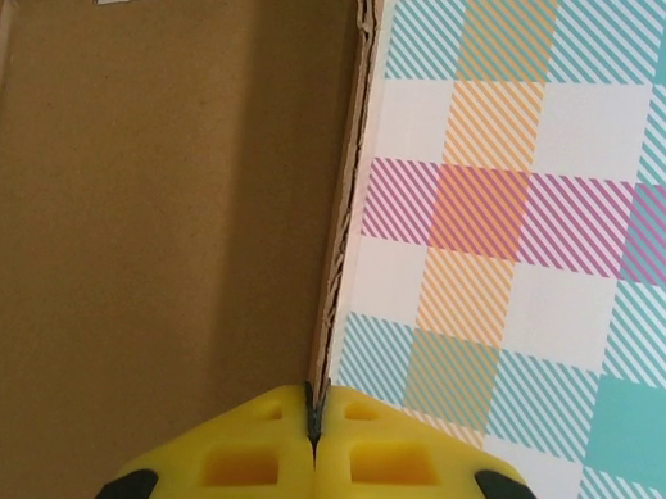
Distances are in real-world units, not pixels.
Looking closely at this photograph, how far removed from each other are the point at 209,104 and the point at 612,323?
44.9 centimetres

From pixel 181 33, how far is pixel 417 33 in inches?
17.47

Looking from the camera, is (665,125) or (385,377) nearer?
(665,125)

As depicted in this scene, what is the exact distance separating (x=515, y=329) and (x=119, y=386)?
42.3 centimetres

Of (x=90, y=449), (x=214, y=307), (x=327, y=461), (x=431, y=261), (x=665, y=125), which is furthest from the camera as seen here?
(x=431, y=261)

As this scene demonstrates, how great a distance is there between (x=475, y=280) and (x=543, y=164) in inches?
5.11

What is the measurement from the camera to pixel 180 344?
0.15 m

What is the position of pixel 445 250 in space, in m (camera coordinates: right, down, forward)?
(0.117, 0.001, 0.531)

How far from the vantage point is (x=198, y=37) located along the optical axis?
0.15 metres

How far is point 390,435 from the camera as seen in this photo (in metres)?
0.08

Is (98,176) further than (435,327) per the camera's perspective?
No

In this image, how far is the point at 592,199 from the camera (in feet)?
1.56

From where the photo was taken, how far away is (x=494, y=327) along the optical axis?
1.683 feet

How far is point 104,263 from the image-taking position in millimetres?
166

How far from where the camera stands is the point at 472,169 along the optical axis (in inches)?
20.36

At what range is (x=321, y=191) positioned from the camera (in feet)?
0.45

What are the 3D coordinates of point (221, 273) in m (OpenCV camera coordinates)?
(-0.033, 0.007, 0.149)

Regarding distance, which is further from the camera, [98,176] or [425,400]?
[425,400]

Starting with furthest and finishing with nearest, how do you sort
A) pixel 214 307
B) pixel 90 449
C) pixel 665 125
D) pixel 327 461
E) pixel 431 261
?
1. pixel 431 261
2. pixel 665 125
3. pixel 90 449
4. pixel 214 307
5. pixel 327 461

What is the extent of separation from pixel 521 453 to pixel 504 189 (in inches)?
10.17

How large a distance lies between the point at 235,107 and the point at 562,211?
1.378ft

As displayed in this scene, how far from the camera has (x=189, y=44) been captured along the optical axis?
147mm

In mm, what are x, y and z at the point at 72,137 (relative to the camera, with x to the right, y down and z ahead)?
(-91, -39, 169)
